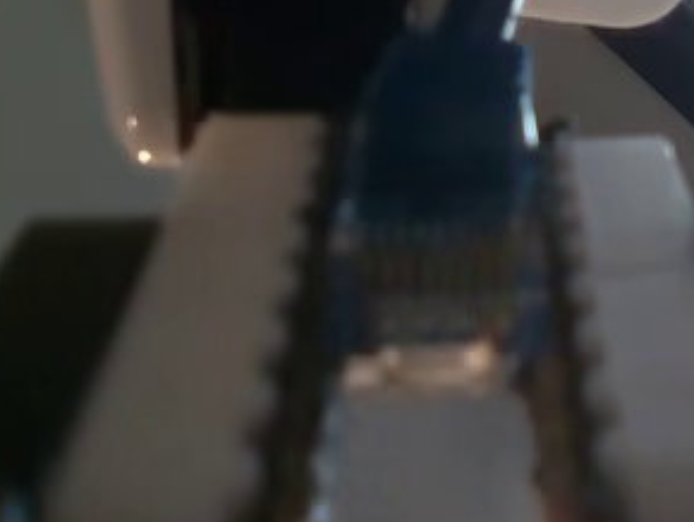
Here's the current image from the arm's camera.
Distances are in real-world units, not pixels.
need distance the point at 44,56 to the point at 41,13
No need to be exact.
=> 8 cm
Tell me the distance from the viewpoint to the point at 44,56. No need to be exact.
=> 248 cm
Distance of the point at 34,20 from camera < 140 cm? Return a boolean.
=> False
